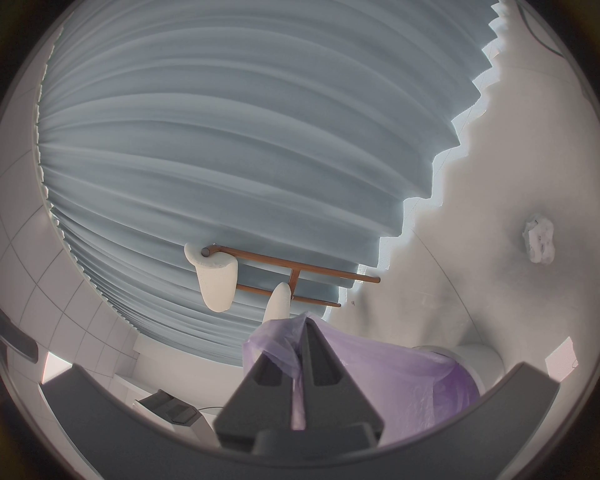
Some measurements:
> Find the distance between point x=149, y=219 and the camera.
I'd estimate 60 cm.
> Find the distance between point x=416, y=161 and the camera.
I'd estimate 44 cm.
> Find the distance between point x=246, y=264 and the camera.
I'd estimate 71 cm.
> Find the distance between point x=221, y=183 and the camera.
I'd estimate 52 cm.
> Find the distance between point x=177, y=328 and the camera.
I'd estimate 144 cm.
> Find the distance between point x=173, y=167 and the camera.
I'd estimate 45 cm.
